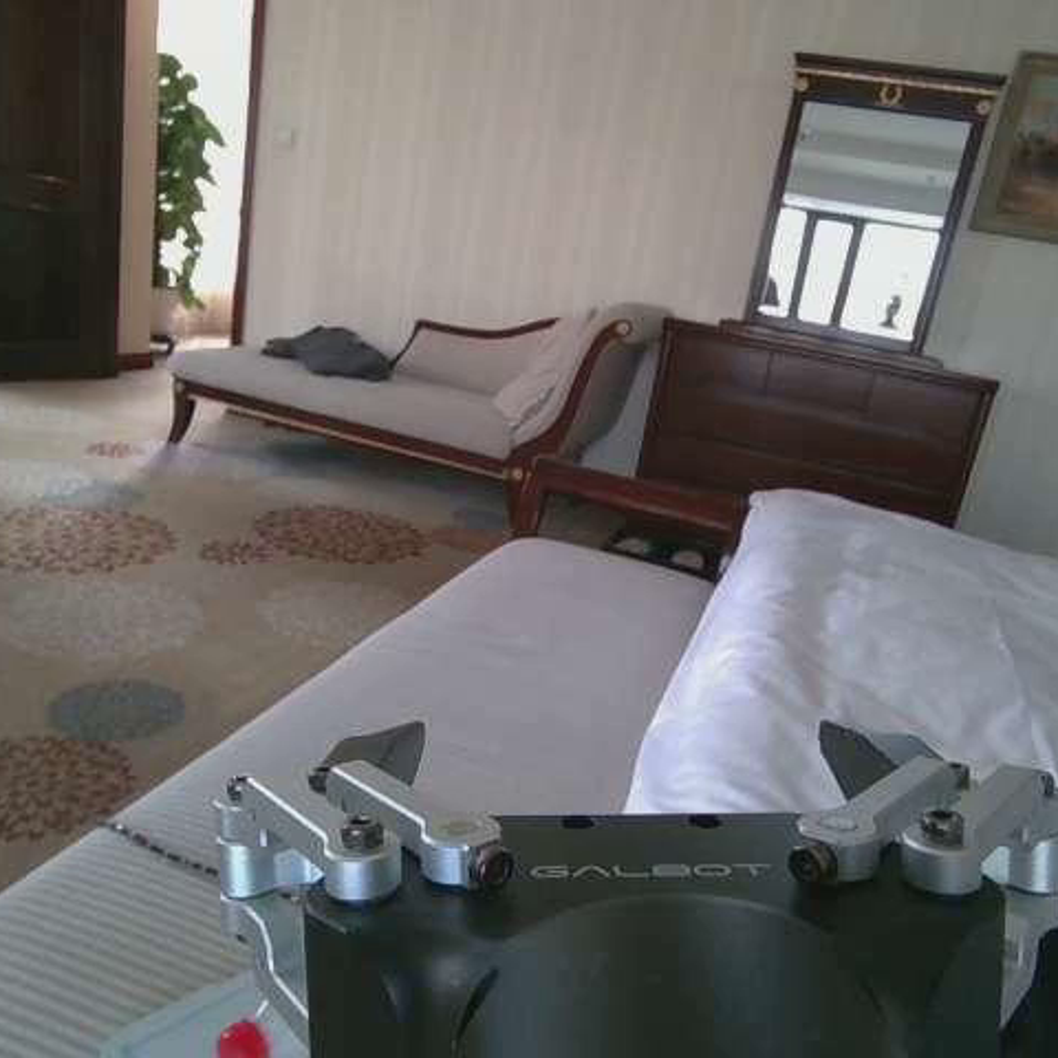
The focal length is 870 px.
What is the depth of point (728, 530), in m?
1.715
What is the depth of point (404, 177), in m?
3.746
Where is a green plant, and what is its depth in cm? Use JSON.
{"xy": [184, 155], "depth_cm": 491.6}
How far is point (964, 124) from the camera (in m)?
3.105
